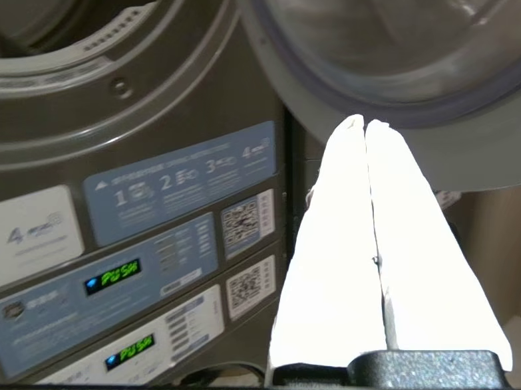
Before the grasp: does the QR label @ <251, 285> fit within a 70 millimetres grip aperture?
No.
Give me the direct distance from the QR label @ <251, 285> to the display @ <127, 270>. Roughly is fine. Use a full sentence.
In the real scene, the QR label @ <251, 285> and the display @ <127, 270> are separated by 249 millimetres, point to point.
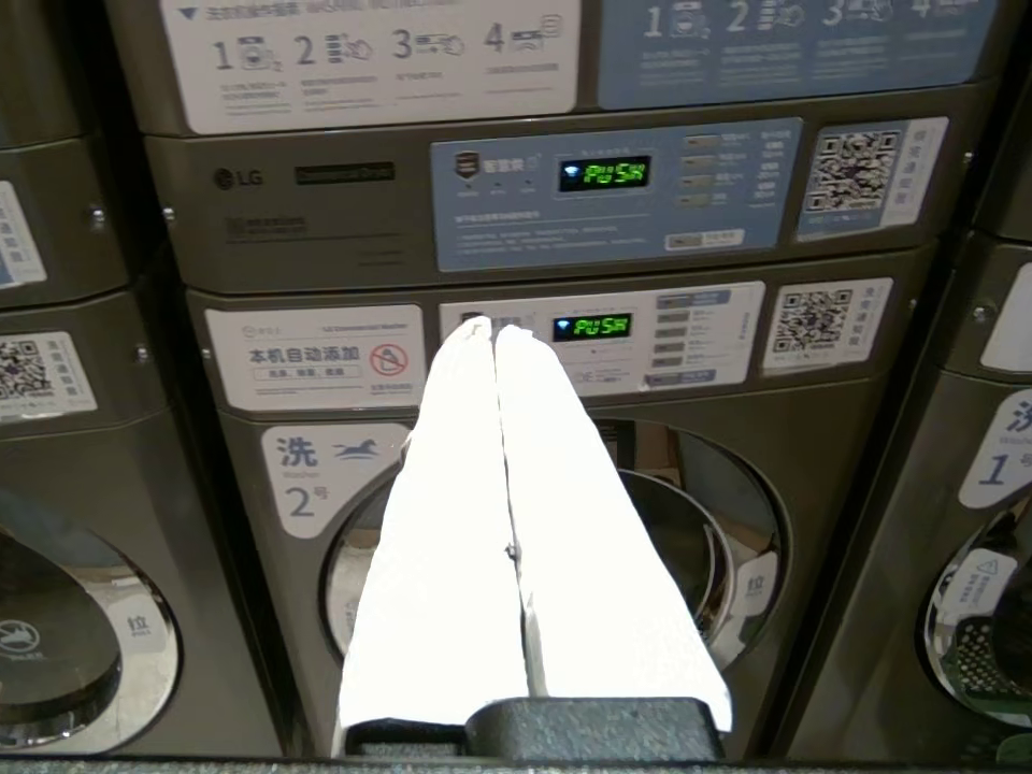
Before the grasp: does the QR code sticker @ <855, 154> fit within a 200 millimetres grip aperture?
Yes.
Give me the direct distance from the QR code sticker @ <855, 154> to the QR label @ <28, 369>. Roughly is fine. Use a full sentence.
In the real scene, the QR code sticker @ <855, 154> and the QR label @ <28, 369> are separated by 722 millimetres, point to point.
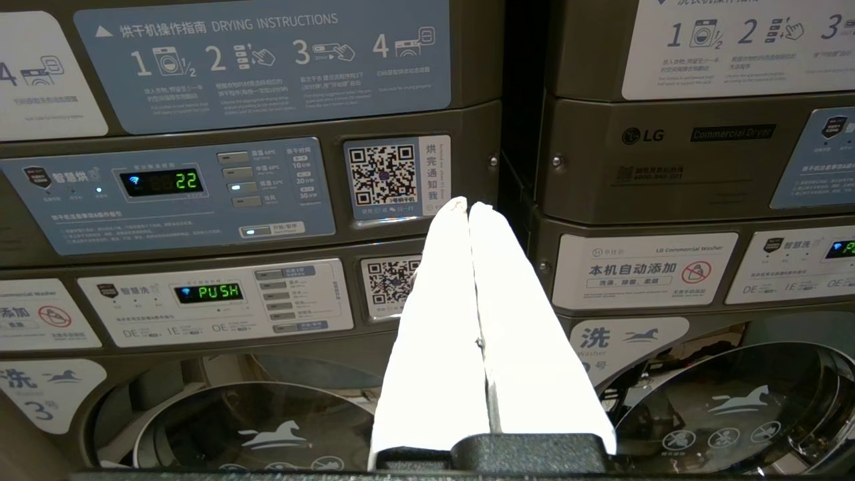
Give me the direct distance from the QR label @ <387, 271> to the display @ <155, 182>. Roughly is fine. Use a full sentence.
In the real scene, the QR label @ <387, 271> and the display @ <155, 182> are separated by 240 millimetres, point to point.
